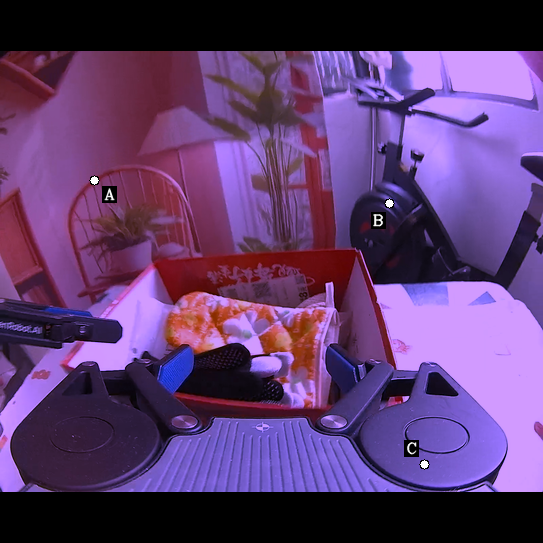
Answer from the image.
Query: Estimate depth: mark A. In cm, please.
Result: Close to 60.6 cm.
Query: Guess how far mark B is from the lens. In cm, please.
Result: Approximately 91.3 cm.
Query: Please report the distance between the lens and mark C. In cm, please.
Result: Mark C sits about 3.5 cm away.
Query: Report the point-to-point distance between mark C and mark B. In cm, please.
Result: About 108.3 cm.
